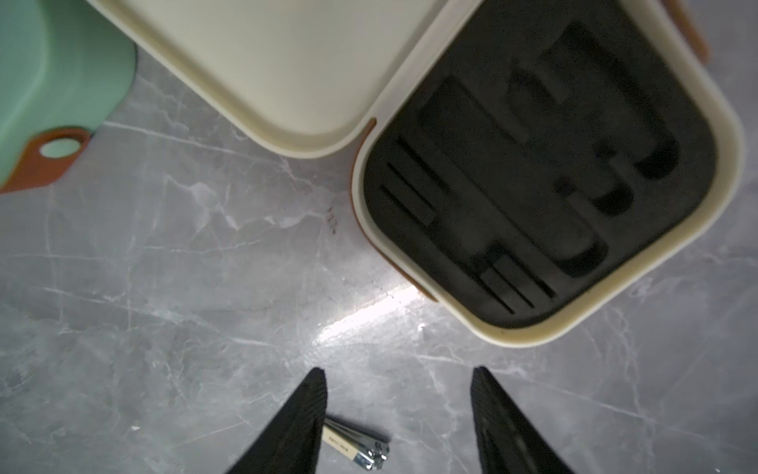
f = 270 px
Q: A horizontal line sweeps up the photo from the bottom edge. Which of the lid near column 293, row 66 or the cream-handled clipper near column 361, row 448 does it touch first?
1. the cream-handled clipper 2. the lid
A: 1
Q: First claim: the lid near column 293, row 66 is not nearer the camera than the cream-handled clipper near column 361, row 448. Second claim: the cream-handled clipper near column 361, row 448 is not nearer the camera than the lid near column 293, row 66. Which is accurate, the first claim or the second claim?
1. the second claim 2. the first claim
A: 1
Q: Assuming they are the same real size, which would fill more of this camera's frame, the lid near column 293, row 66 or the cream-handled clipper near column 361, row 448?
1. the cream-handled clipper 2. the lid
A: 2
